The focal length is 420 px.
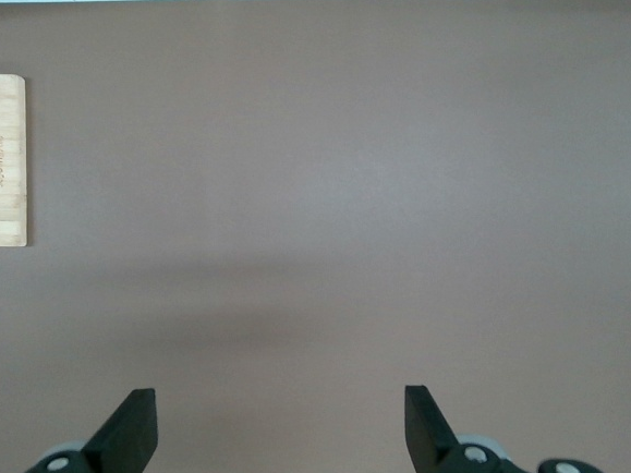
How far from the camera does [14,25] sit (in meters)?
0.588

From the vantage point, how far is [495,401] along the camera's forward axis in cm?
60.8

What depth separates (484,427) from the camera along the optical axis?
0.610 metres

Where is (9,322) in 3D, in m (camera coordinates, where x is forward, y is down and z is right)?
(0.600, 0.125, -0.446)

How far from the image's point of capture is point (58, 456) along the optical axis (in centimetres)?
10.8

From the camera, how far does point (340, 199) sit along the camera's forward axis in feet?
1.963

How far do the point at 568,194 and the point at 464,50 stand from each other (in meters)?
0.251

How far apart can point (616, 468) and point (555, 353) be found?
0.191m

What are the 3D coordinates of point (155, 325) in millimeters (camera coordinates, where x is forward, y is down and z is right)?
(602, 128, -231)

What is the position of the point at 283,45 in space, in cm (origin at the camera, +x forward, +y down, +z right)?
(59.1, -26.9, -4.5)

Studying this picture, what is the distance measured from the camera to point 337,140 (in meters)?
0.596

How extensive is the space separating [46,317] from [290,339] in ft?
1.169

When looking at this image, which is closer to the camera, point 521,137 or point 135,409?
point 135,409

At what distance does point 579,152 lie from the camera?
1.962 feet

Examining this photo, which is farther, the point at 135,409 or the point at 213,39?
the point at 213,39

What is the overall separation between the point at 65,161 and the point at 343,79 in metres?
0.413

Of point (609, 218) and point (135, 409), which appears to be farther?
point (609, 218)

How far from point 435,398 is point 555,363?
0.180 m

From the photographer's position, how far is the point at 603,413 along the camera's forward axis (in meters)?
0.610

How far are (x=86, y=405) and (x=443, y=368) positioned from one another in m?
0.521

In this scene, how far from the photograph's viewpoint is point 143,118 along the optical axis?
23.34 inches
